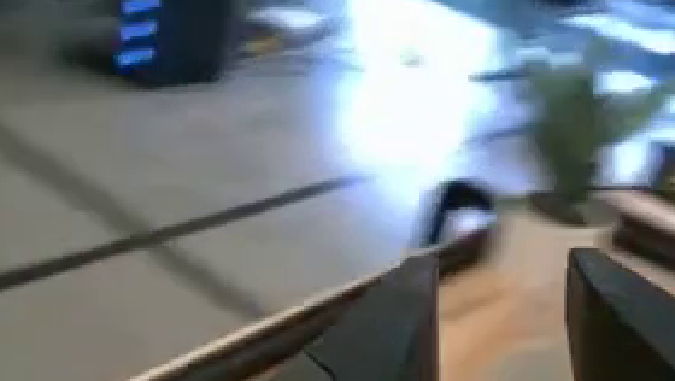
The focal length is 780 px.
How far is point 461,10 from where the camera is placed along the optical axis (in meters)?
4.745

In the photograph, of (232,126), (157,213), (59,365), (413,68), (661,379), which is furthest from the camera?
(413,68)

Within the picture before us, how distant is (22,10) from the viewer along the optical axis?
3.621 metres

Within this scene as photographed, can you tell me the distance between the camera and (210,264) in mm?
2285

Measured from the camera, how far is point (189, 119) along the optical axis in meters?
3.317

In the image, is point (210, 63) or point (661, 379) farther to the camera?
point (210, 63)

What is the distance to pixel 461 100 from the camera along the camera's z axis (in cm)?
429.7

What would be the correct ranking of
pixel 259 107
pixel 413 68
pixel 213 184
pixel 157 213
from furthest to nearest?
1. pixel 413 68
2. pixel 259 107
3. pixel 213 184
4. pixel 157 213

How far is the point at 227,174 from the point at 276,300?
2.684 feet

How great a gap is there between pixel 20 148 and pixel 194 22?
42.77 inches

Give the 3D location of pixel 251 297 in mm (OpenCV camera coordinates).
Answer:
(-222, 286, 2161)

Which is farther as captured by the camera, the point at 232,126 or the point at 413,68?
the point at 413,68

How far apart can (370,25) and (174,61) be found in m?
1.712

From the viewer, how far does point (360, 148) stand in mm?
3345

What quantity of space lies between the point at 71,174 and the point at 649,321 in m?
2.714

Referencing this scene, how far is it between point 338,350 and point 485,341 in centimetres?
58.0

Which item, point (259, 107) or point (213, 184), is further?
point (259, 107)

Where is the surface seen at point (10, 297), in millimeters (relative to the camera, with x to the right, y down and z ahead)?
(-774, 254, 1982)

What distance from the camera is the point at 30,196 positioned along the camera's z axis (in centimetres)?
245.6

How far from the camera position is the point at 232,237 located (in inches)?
96.20

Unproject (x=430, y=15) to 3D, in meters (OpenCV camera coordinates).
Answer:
(0.593, -1.106, 4.863)

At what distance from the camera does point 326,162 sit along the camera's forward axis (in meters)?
3.139

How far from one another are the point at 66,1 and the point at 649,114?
357.8cm
